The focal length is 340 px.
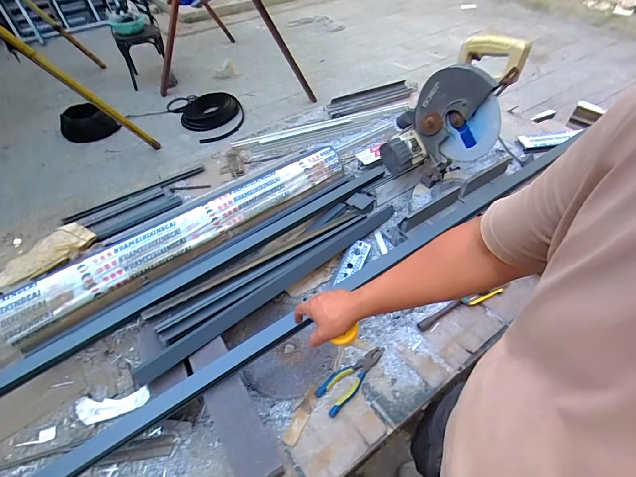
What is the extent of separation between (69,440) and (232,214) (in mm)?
644

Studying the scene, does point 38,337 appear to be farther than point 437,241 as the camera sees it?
Yes

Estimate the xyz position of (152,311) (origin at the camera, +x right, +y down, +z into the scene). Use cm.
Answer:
(-38.8, 17.2, 78.7)

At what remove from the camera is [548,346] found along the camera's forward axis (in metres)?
0.287

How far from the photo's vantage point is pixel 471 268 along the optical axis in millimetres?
471

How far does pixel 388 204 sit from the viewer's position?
1.119 m

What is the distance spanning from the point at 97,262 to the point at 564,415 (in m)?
0.976

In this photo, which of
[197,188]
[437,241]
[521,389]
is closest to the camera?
[521,389]

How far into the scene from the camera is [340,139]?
1398 mm

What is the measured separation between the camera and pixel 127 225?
107.1cm

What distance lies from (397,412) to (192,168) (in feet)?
3.441

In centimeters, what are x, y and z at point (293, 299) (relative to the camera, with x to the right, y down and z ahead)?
(-6.8, 17.1, 93.8)

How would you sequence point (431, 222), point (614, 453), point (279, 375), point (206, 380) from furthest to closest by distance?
point (431, 222) → point (279, 375) → point (206, 380) → point (614, 453)

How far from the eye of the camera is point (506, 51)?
2.748 feet

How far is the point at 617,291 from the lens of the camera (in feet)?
0.756

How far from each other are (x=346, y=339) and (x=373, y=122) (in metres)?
1.104

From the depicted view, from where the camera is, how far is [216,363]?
27.82 inches

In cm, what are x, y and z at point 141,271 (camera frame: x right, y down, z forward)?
(-47.0, 8.7, 89.4)

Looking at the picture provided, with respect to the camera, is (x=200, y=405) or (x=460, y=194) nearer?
(x=200, y=405)

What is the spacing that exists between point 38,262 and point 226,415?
0.753m

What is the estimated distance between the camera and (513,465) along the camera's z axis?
0.289 meters

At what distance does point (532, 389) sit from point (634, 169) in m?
0.198

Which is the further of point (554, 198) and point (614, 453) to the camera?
point (554, 198)
